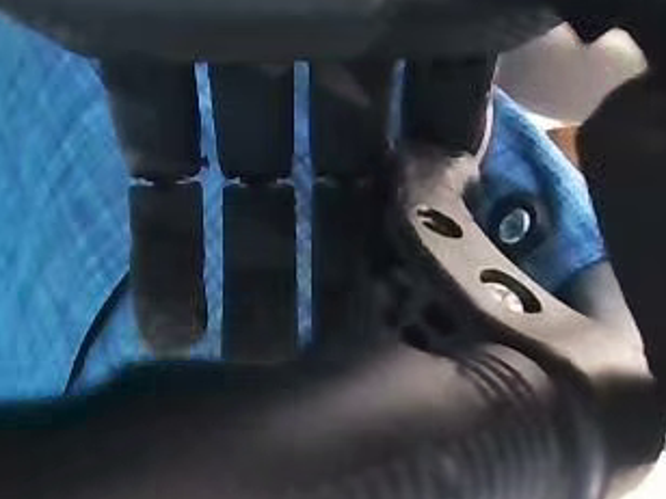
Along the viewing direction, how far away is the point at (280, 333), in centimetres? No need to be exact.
About 12 cm.
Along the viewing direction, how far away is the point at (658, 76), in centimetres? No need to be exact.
About 7 cm.
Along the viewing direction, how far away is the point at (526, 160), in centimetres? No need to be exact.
About 14 cm.
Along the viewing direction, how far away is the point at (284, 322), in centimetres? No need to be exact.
About 12 cm.
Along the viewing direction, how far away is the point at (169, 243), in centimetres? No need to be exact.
About 13 cm.
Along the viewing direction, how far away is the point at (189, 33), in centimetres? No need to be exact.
About 7 cm.
